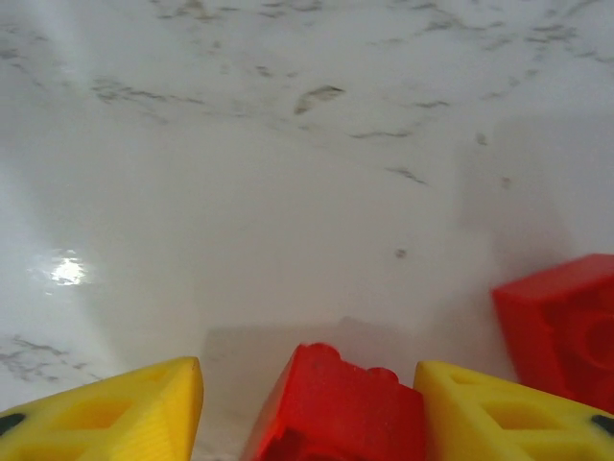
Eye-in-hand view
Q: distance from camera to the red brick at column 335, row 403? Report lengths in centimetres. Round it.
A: about 8 cm
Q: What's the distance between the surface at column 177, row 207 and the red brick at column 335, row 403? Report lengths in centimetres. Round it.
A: about 7 cm
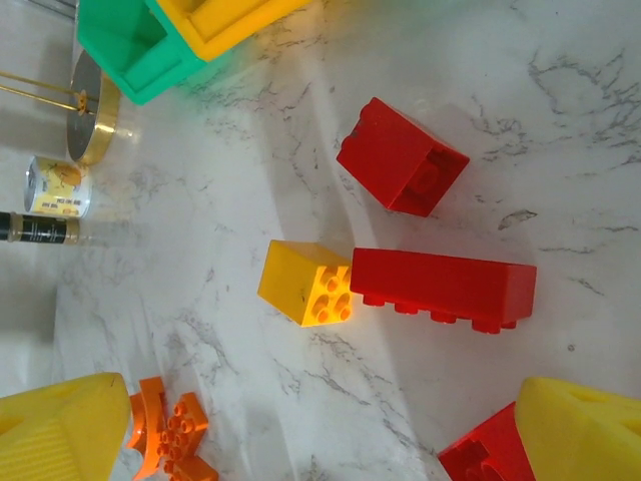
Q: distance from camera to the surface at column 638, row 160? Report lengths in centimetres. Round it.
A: about 13 cm
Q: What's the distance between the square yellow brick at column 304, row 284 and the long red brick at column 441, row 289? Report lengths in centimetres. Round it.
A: about 7 cm
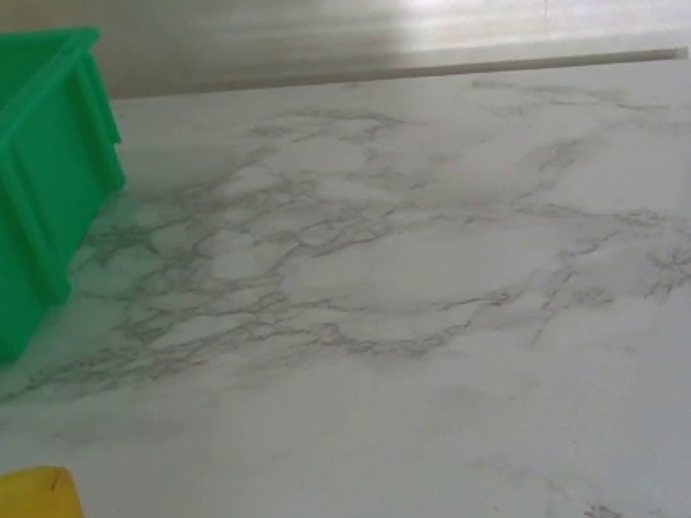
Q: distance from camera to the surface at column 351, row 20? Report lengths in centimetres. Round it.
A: about 46 cm
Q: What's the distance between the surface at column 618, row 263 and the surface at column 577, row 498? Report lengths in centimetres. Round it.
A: about 12 cm
